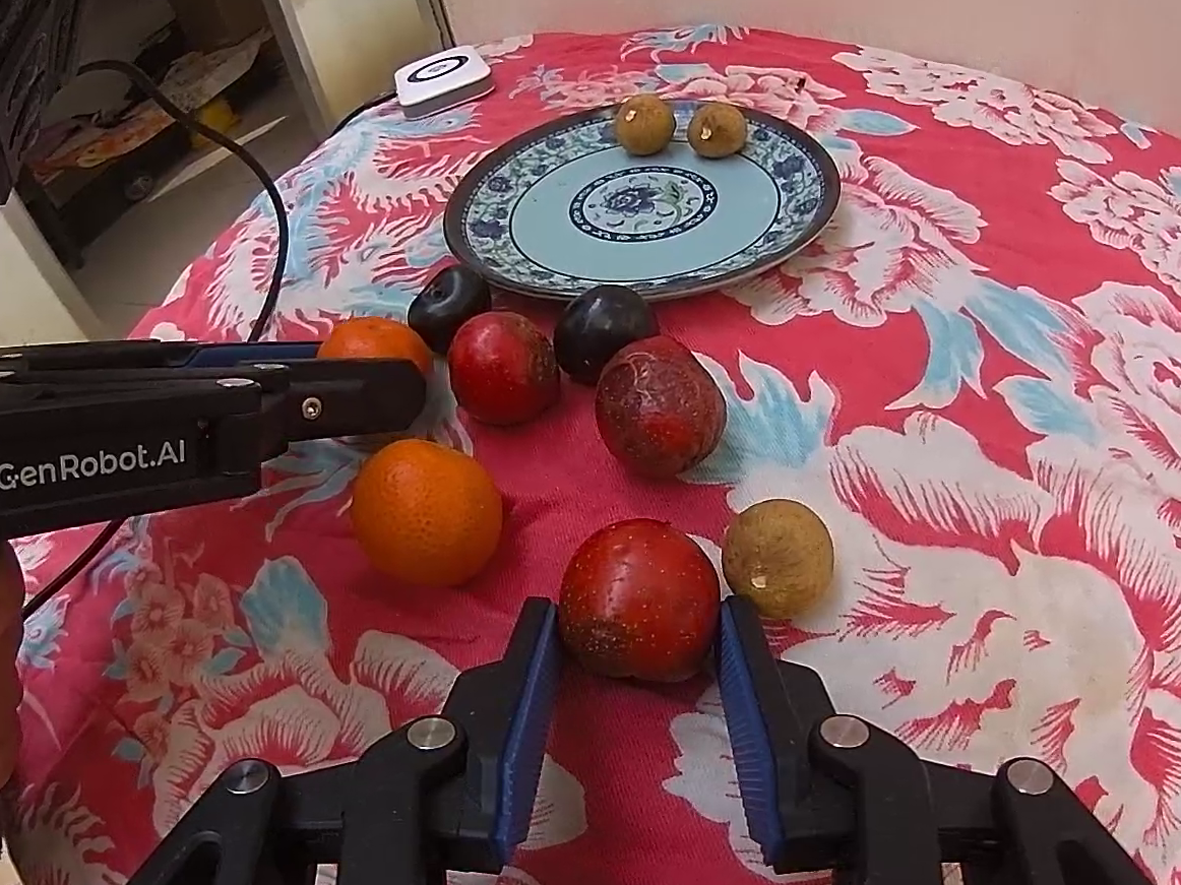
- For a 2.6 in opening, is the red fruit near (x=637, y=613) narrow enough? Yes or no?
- Yes.
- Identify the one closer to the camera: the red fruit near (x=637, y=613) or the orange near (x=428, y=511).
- That's the red fruit.
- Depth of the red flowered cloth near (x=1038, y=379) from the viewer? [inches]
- The red flowered cloth near (x=1038, y=379) sits about 6.3 in away.
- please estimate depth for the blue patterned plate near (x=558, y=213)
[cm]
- 22.9 cm from the camera.
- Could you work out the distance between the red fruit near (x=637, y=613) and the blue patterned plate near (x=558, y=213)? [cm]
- Looks like 17.4 cm.
